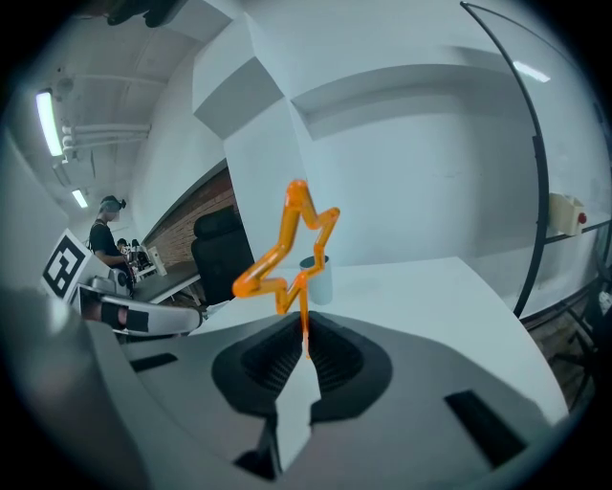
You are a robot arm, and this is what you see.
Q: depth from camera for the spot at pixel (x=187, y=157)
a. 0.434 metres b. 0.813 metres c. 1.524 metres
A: b
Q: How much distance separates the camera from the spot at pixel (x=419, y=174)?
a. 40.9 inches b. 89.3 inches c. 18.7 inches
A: c
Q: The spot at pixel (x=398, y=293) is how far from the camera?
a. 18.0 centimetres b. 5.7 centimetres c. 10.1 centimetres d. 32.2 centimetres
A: d
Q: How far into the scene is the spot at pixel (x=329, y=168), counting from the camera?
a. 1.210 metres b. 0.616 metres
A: b
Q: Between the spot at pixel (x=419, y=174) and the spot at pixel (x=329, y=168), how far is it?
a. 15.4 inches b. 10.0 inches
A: a
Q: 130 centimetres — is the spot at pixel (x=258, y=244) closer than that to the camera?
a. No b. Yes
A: b
